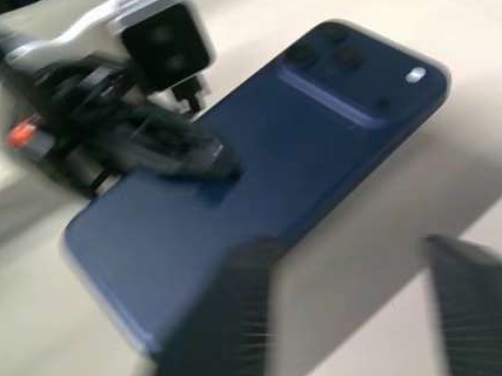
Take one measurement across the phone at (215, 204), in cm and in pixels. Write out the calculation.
True size ≈ 16.0 cm
Edges: (103, 297), (404, 50)
Apparent size = √((404 - 103)² + (297 - 50)²) = 389 px
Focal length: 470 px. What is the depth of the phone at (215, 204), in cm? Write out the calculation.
Distance from the camera = focal length × true size / apparent size = 470 × 16.0 / 389 = 19.3 cm
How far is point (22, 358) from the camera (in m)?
0.219
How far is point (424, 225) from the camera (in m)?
0.209
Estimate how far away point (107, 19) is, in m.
0.219
